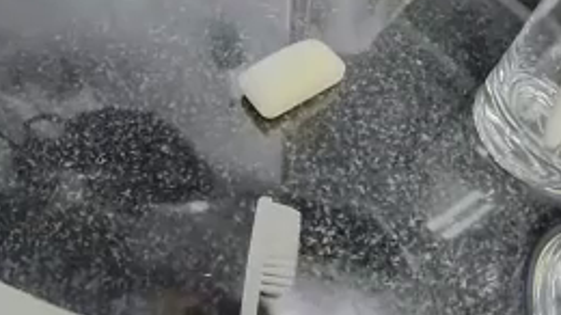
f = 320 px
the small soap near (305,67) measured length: 0.05m
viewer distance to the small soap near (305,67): 0.17m
